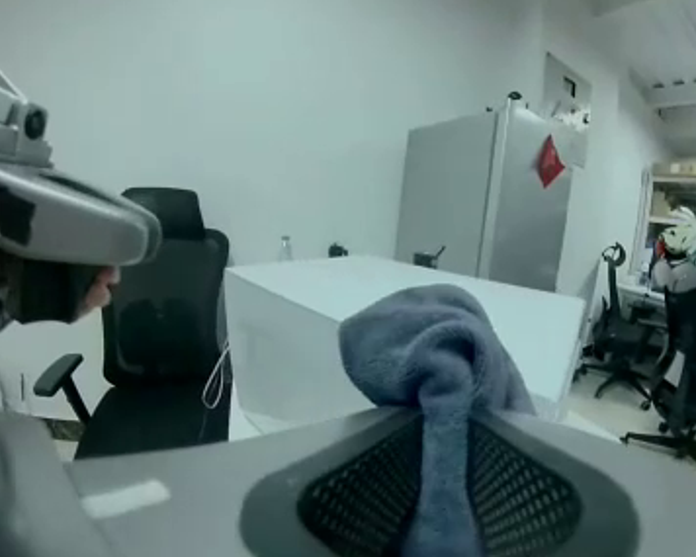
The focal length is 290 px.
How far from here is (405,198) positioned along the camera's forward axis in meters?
1.242

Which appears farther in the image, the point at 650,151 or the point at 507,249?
the point at 650,151

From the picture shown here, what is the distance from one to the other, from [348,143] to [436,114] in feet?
1.584

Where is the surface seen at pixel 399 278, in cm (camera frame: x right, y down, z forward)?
(7.8, 0.0, 45.5)

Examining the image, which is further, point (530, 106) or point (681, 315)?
point (530, 106)

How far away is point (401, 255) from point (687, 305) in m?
1.359

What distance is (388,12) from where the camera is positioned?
112.6cm

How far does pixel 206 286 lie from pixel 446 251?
90.9 centimetres

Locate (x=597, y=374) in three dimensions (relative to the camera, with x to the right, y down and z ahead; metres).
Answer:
(1.956, 0.847, 1.778)

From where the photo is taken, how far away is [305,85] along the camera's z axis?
3.809ft

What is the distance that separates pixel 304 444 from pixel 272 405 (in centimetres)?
38.0

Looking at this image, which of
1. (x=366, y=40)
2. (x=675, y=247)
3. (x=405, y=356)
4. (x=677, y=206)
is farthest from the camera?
(x=677, y=206)

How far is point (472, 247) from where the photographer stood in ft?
2.933

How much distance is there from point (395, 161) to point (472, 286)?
3.481ft

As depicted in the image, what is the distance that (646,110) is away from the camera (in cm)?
170.0

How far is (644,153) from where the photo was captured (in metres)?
1.796

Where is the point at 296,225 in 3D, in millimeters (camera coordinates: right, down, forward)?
(-224, -221, 1298)

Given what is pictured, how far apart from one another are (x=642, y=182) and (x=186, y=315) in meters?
3.668

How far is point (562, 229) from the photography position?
0.980m

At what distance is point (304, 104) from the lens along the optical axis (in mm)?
1181

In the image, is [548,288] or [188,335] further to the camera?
[188,335]

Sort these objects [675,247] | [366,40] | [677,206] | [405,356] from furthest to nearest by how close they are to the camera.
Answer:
1. [677,206]
2. [366,40]
3. [675,247]
4. [405,356]

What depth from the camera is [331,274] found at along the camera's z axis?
1.512ft
